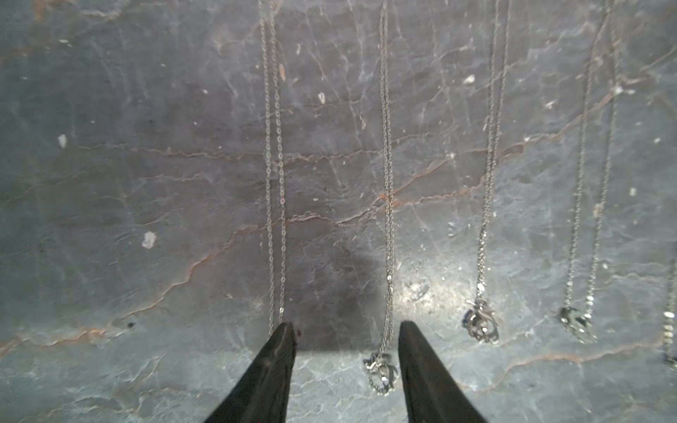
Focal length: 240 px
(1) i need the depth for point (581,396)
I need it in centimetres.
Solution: approx. 12.5cm
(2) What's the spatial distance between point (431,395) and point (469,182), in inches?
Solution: approx. 3.5in
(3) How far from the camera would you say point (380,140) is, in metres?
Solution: approx. 0.114m
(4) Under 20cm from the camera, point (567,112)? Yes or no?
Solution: yes
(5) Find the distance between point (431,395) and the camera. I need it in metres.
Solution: approx. 0.062m
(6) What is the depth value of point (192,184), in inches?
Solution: approx. 4.5in
